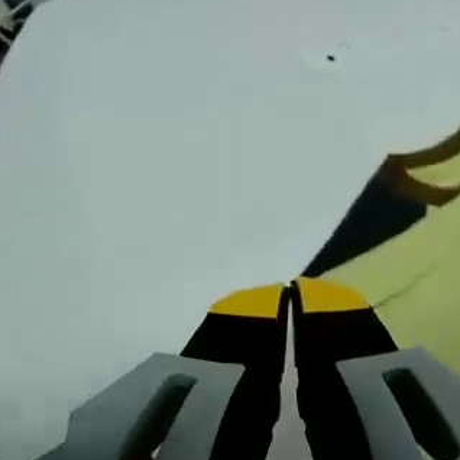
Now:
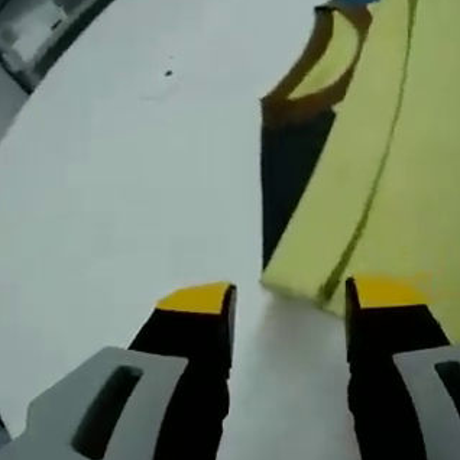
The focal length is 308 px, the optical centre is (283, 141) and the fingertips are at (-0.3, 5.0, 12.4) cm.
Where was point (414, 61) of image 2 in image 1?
out of view
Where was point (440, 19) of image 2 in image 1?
out of view
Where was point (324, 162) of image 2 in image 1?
[393, 243]
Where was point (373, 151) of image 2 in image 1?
[432, 256]
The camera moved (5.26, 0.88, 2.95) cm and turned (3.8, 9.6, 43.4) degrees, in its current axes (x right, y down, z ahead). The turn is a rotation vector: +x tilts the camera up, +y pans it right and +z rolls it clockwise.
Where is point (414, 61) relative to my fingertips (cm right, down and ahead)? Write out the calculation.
In image 1: out of view, so can't triangulate
Depth ~ 19.3 cm
Right of the camera ~ 9.0 cm
Down from the camera ~ -5.5 cm
Offset = (right, down, depth) - fingertips = (9.0, -5.5, 19.3) - (-0.3, 5.0, 12.4) = (9.3, -10.5, 6.9) cm
Between the fingers? no
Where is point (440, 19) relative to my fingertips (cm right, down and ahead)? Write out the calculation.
In image 1: out of view, so can't triangulate
Depth ~ 20.7 cm
Right of the camera ~ 12.5 cm
Down from the camera ~ -9.6 cm
Offset = (right, down, depth) - fingertips = (12.5, -9.6, 20.7) - (-0.3, 5.0, 12.4) = (12.8, -14.6, 8.3) cm
Between the fingers? no
